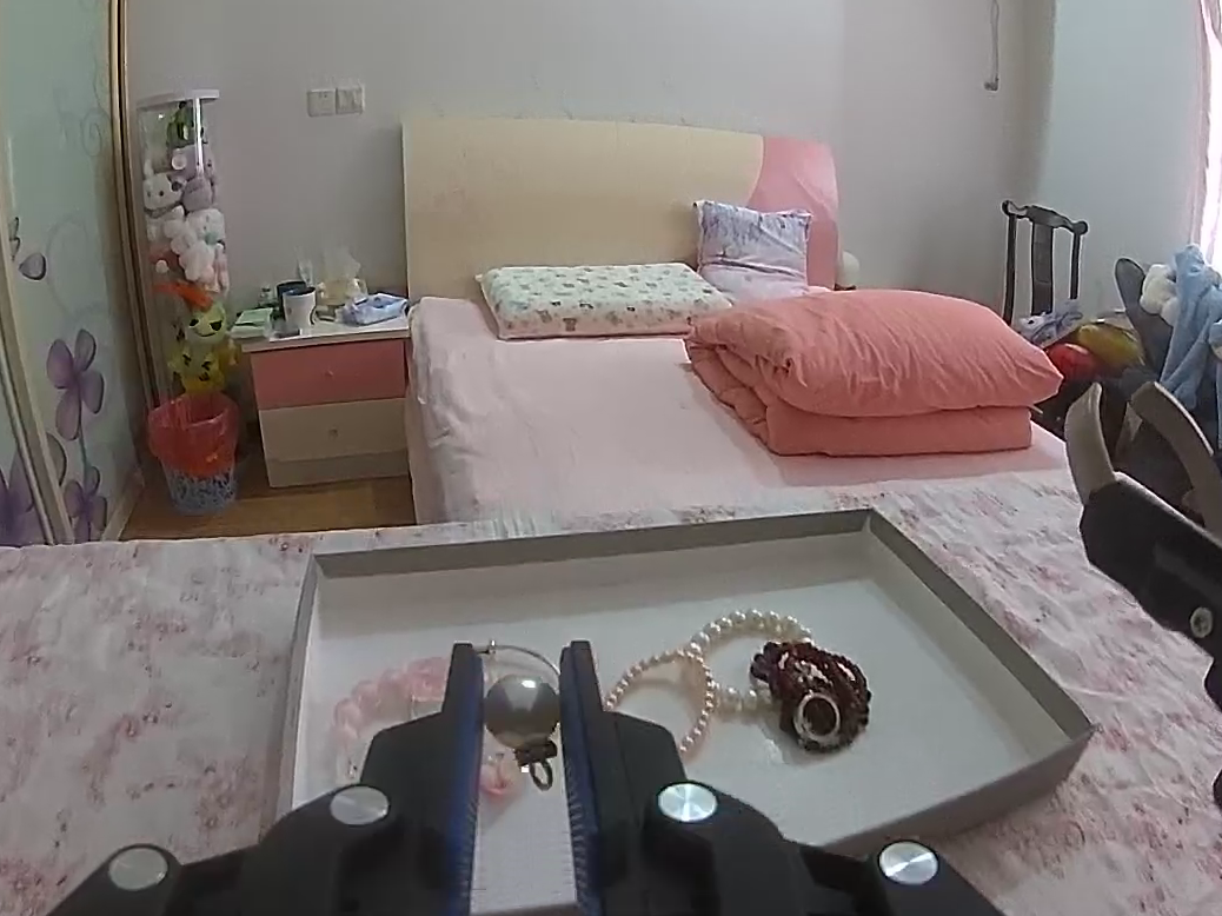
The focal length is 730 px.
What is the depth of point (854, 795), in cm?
25.5
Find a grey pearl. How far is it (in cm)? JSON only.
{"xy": [520, 708], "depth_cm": 12.1}
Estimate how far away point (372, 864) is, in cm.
7.2
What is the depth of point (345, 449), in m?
2.047
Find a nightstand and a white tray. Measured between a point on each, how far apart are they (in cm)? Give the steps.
Nightstand: pixel (331, 389), depth ≈ 196.2 cm
White tray: pixel (971, 729), depth ≈ 27.8 cm
Difference across the image ≈ 83.9 cm
Depth difference = 196.2 - 27.8 = 168.4 cm
Total distance = √(difference across the image² + depth difference²) = √(83.9² + 168.4²) = 188.1 cm
